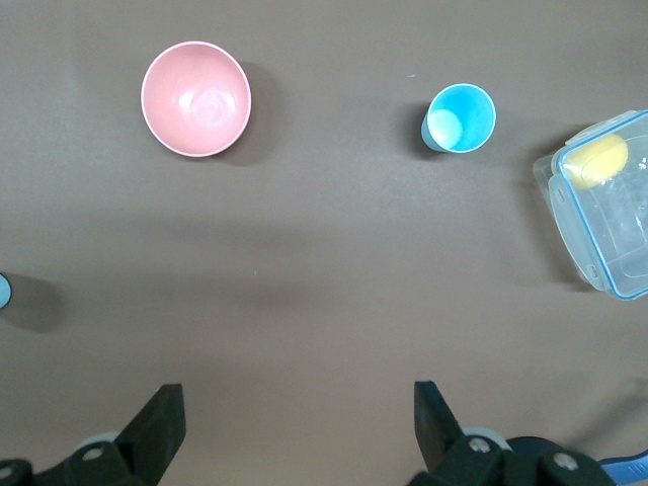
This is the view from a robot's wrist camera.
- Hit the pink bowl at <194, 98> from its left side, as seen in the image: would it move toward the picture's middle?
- Yes.
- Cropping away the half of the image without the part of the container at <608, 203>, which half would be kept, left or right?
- Right.
